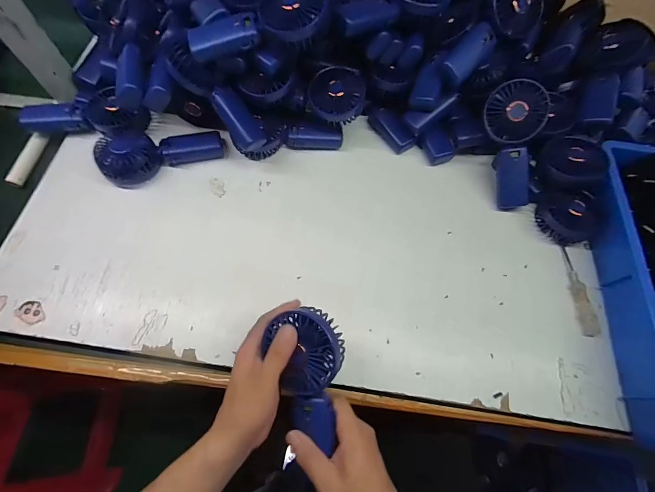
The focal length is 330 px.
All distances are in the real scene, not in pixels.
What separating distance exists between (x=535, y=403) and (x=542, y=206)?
292mm

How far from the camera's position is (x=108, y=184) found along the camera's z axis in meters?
0.506

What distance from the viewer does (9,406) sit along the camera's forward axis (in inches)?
25.84

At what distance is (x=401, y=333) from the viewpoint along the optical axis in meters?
0.445

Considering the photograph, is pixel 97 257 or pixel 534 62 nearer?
pixel 97 257

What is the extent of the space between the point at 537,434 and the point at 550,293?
19.05 inches

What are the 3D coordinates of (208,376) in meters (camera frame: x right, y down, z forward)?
(-0.156, 0.171, 0.430)

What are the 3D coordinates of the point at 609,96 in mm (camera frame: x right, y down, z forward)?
(430, -228, 503)

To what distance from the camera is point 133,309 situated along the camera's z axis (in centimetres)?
43.8

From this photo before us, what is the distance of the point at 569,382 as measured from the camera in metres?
0.436

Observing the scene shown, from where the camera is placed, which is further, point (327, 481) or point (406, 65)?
point (406, 65)

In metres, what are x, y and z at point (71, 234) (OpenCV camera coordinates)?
(-0.370, -0.017, 0.473)

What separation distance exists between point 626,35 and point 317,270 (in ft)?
1.981

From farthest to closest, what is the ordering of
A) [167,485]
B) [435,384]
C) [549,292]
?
[549,292] → [435,384] → [167,485]

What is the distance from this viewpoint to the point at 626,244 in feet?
1.457

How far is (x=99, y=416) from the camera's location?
3.103 ft

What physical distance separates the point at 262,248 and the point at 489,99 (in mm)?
410

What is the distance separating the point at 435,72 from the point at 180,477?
600 mm

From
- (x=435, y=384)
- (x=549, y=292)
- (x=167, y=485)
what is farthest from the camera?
(x=549, y=292)

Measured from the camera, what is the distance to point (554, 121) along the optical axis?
57.1 cm

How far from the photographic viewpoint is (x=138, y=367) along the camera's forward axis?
43.5 cm

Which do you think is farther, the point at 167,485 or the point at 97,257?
the point at 97,257

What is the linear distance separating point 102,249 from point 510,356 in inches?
23.02
